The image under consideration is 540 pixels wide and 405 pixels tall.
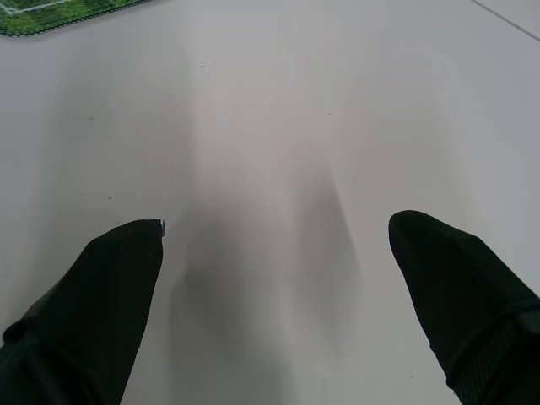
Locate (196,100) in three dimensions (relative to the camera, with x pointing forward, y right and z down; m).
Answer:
(0.159, -0.033, -0.048)

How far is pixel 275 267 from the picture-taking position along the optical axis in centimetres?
12.7

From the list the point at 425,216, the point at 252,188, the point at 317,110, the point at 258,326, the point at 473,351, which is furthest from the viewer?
the point at 317,110

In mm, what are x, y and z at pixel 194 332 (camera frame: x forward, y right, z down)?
(109, -23, 43)

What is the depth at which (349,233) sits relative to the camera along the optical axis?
0.462 feet

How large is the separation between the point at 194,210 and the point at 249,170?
3.1 centimetres

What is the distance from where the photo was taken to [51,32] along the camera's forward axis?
161mm

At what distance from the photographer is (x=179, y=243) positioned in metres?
0.122

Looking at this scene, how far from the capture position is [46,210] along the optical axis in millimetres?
118

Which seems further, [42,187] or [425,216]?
[42,187]

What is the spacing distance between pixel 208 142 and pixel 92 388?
0.108 m

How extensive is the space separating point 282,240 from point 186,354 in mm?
54

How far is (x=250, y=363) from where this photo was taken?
108 millimetres

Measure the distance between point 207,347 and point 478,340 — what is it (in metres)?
0.077

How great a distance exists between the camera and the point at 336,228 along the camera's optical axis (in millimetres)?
141

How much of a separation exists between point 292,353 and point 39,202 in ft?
0.344

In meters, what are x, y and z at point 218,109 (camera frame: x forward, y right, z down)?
(0.160, -0.023, -0.044)

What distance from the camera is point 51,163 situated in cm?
12.8

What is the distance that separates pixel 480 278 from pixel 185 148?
118mm

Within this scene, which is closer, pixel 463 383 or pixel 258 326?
pixel 463 383

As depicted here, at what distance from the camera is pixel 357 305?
0.125m

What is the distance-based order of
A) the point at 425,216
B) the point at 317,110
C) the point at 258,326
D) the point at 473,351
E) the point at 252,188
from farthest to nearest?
the point at 317,110 → the point at 252,188 → the point at 258,326 → the point at 425,216 → the point at 473,351

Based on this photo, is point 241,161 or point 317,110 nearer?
point 241,161
